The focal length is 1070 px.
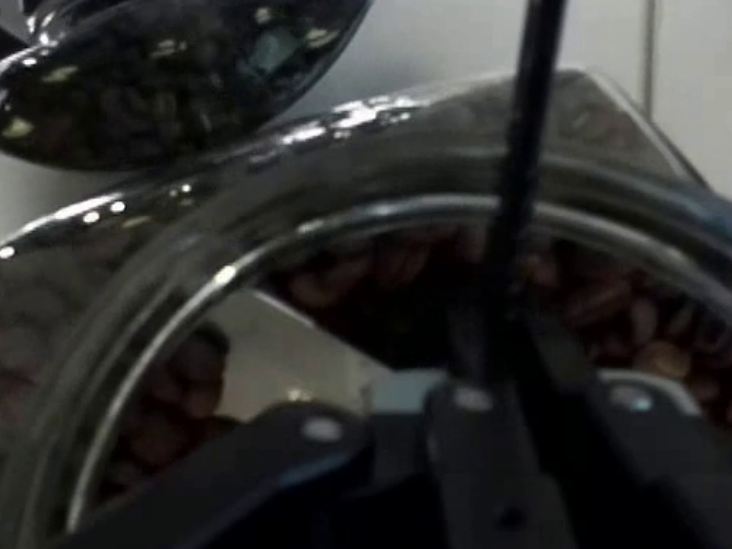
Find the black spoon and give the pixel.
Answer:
(550, 3)

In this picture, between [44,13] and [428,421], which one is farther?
[44,13]

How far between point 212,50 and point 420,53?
0.188 ft

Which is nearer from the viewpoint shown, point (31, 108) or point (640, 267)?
point (640, 267)

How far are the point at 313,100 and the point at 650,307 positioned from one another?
0.363 feet

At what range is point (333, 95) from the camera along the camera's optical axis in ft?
0.86

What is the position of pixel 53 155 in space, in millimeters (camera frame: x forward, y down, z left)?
(229, -26, 68)

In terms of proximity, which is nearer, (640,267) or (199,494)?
(199,494)

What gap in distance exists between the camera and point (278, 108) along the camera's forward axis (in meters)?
0.24

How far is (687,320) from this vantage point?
0.588 feet

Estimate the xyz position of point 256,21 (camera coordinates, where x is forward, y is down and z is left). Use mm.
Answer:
(231, -55, 24)

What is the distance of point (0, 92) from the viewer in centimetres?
22.0

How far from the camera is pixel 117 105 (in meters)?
0.23

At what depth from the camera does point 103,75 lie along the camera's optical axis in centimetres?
22.5

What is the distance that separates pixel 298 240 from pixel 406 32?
0.358 ft

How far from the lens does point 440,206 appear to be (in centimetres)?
17.0

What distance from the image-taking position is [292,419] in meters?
0.12

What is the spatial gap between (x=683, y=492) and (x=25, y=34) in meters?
0.17

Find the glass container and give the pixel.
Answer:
(129, 324)
